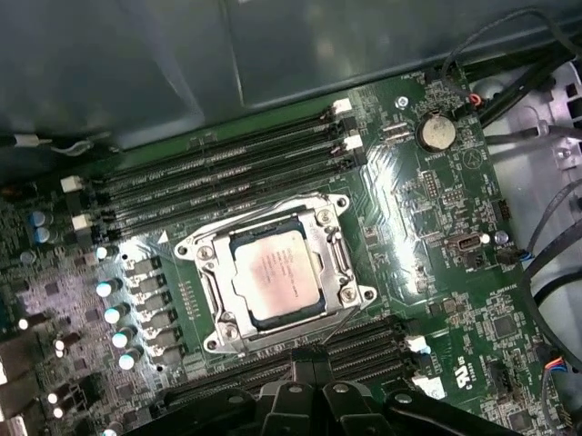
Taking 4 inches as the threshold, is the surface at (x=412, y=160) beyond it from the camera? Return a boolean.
true

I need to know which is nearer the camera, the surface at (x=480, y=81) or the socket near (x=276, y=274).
socket near (x=276, y=274)

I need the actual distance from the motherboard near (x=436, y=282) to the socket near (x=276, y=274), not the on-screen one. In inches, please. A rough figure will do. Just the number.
4

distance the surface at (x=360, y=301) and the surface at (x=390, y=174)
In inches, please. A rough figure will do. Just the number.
3

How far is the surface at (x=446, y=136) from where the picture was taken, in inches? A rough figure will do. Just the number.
8

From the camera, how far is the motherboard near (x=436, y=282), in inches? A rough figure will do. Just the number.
8

